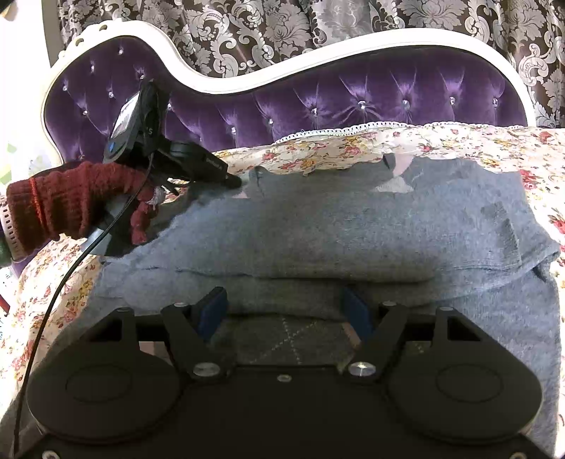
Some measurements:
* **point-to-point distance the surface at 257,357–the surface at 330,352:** 0.039m
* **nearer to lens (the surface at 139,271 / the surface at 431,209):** The surface at 431,209
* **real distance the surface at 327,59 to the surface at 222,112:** 0.256m
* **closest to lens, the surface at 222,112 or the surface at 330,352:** The surface at 330,352
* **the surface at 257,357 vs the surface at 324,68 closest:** The surface at 257,357
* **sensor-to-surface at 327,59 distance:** 0.428m
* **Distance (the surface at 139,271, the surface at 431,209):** 0.261m
